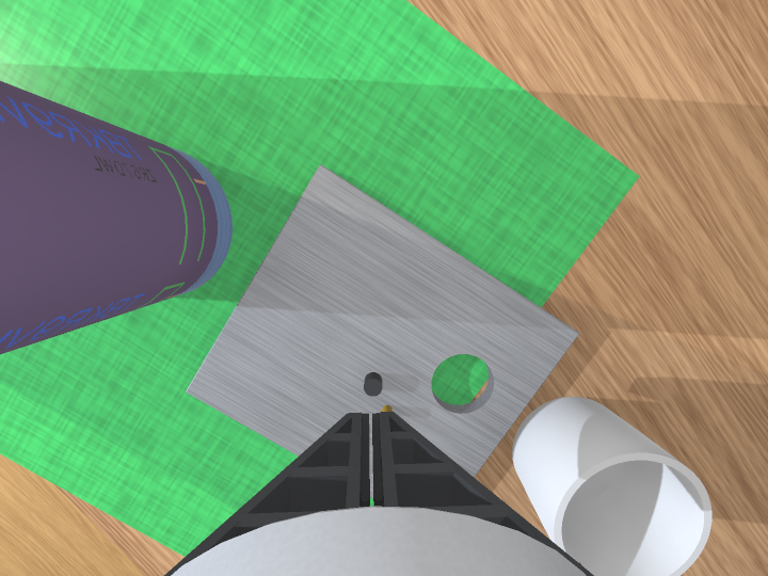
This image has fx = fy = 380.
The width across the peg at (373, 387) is 0.008 m.
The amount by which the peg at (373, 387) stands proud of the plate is 0.007 m.
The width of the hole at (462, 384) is 0.027 m.
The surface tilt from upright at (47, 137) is 0 degrees.
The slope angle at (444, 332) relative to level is 0 degrees.
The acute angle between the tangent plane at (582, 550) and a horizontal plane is 89 degrees.
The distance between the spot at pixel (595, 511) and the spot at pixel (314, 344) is 0.144 m.
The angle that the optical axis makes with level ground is 81 degrees.
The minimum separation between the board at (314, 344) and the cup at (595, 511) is 0.007 m.
